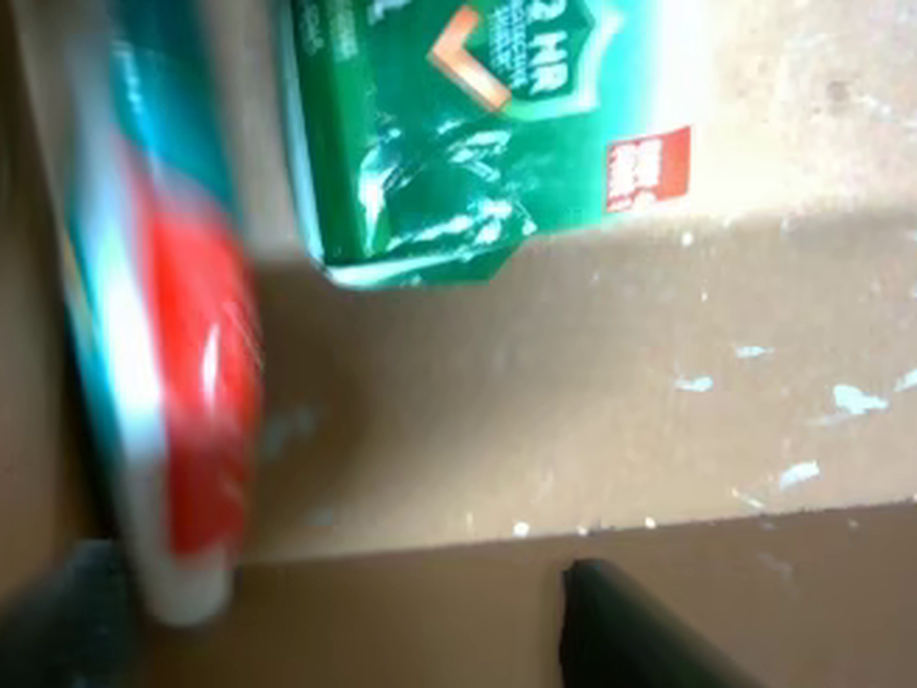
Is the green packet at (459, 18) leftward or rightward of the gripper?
right
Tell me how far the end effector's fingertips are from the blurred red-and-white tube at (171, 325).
about 4.8cm
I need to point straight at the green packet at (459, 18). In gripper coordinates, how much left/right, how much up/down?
right by 1.6cm, up by 5.2cm
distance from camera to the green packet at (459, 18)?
about 10.8cm
